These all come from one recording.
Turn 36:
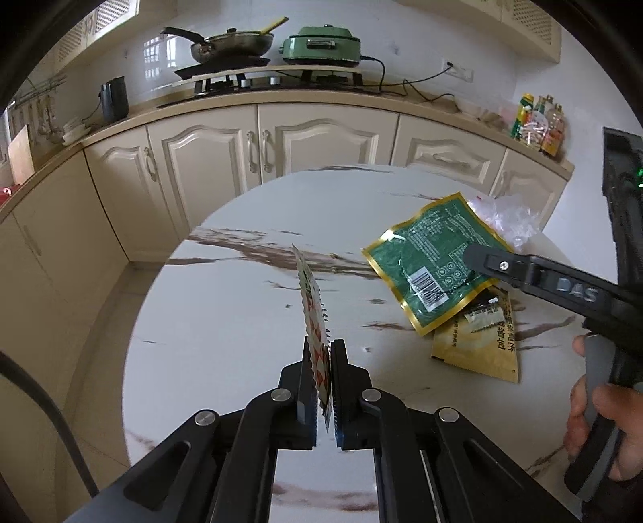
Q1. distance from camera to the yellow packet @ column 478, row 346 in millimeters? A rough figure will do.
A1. Roughly 165 millimetres.

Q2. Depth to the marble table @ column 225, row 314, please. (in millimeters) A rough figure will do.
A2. Roughly 176 millimetres.

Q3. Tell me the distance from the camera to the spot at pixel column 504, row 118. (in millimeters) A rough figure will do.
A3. Roughly 783 millimetres.

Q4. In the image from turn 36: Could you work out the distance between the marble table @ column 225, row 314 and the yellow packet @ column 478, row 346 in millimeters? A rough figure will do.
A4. Roughly 193 millimetres.

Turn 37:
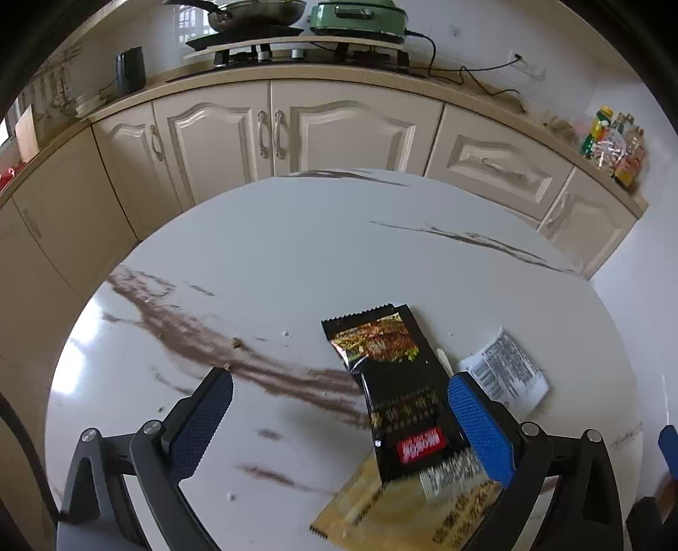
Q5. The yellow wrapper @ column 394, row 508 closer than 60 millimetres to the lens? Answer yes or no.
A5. No.

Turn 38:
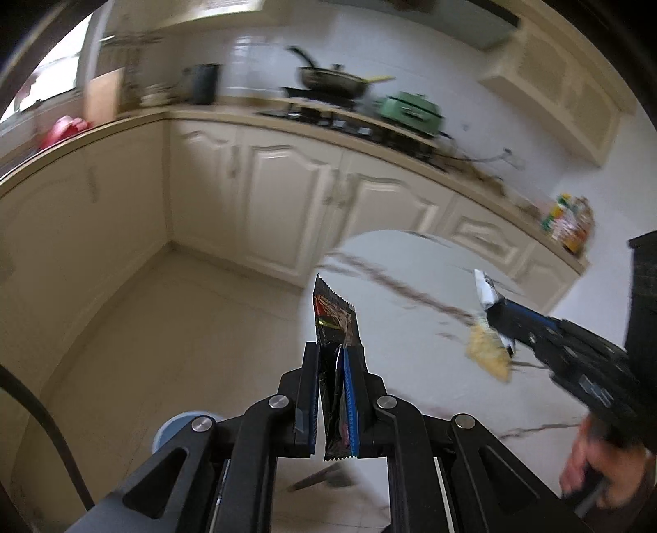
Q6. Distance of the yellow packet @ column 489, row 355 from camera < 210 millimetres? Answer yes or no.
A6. No.

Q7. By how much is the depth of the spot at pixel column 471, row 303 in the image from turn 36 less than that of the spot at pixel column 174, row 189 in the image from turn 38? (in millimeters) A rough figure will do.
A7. 861 millimetres.

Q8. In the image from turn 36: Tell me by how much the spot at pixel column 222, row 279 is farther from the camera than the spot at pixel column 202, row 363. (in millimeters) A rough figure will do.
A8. Roughly 51 millimetres.

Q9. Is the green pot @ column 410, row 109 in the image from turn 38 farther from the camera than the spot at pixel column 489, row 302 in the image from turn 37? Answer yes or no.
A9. Yes.

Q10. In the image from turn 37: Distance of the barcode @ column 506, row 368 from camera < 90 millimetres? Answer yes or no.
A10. No.

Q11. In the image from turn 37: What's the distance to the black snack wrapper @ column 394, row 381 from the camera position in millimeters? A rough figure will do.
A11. Roughly 146 millimetres.

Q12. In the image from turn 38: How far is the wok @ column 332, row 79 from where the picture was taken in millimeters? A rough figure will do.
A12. Roughly 784 millimetres.

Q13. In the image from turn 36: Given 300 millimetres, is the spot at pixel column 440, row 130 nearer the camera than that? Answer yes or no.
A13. No.

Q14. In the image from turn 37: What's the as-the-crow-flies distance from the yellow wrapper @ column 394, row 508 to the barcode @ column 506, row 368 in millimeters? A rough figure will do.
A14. Roughly 119 millimetres.

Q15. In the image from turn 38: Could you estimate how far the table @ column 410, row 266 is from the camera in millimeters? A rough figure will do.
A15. Roughly 432 millimetres.

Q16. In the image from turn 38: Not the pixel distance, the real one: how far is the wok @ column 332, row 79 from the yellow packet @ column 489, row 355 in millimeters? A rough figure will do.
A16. Roughly 1042 millimetres.

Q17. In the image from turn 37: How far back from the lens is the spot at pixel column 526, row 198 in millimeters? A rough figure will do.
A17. Roughly 574 millimetres.

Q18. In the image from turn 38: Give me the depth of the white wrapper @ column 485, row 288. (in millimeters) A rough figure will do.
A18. Roughly 209 millimetres.

